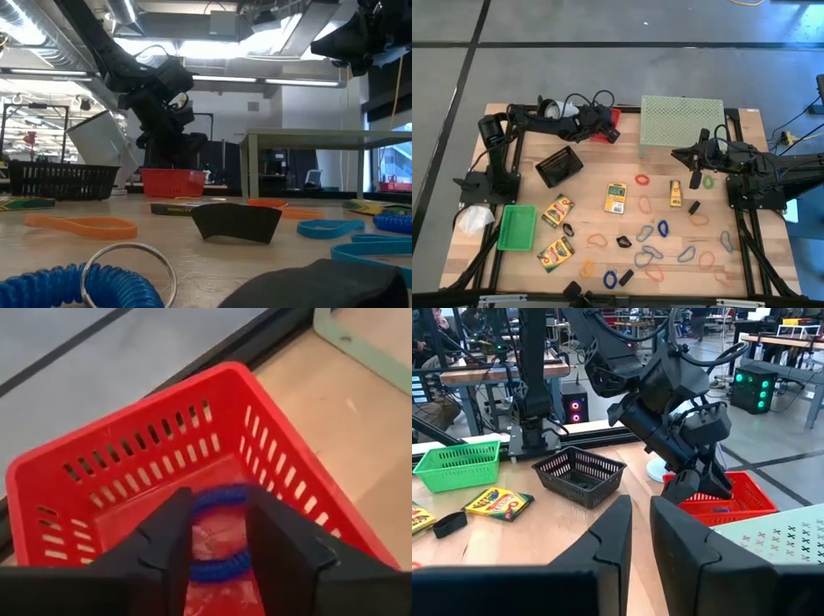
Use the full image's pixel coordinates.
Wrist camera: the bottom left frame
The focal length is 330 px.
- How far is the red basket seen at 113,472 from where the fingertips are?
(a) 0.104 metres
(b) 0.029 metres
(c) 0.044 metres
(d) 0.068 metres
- d
